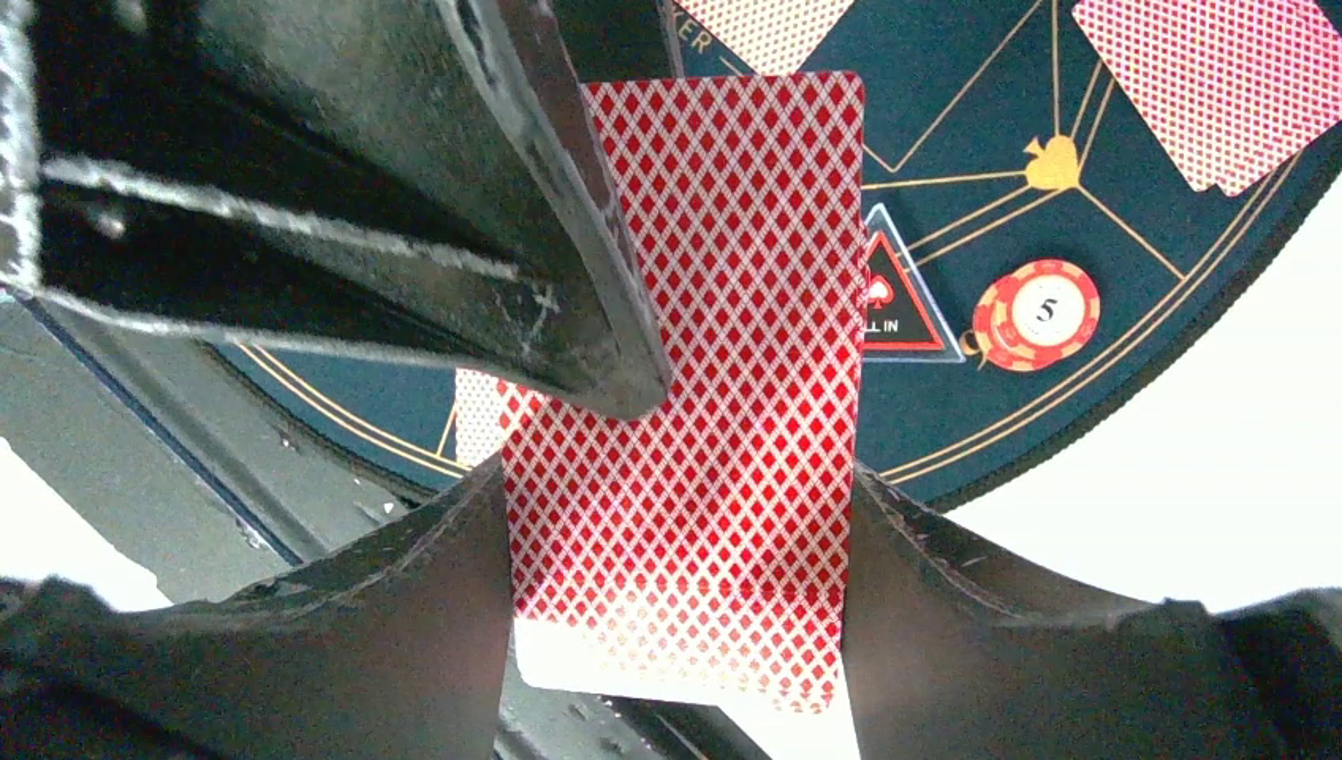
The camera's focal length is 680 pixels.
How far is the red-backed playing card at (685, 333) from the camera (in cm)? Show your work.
Actual size ≈ 11.1 cm
Opposite edges: (663, 698), (701, 78)
Size in pixels = √((701 − 663)² + (698 − 78)²) = 621 px
Distance = focal length × actual size / size in pixels = 680 × 11.1 / 621 = 12.2 cm
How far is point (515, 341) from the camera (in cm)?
9.6
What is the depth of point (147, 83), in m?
0.064
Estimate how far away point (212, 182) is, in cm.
6.6
